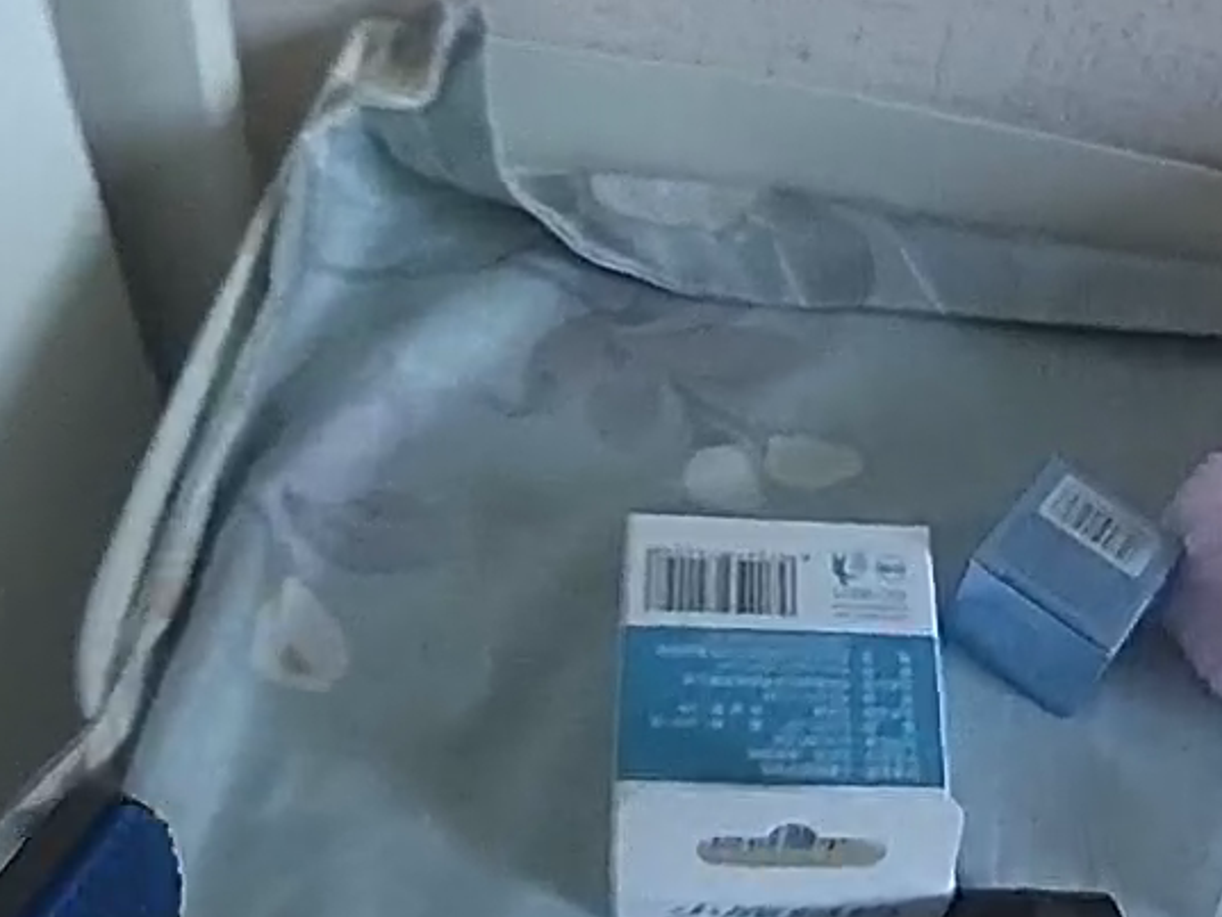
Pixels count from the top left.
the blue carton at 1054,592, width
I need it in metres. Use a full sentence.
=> The breadth of the blue carton at 1054,592 is about 0.040 metres.
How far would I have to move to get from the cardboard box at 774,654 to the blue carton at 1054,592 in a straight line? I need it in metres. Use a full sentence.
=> The distance from the cardboard box at 774,654 to the blue carton at 1054,592 is 0.071 metres.
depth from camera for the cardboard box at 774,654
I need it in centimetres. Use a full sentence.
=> Looking through the camera, the cardboard box at 774,654 is about 29.6 centimetres away.
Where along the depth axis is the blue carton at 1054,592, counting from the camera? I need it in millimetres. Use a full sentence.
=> The camera is separated from the blue carton at 1054,592 by 321 millimetres.
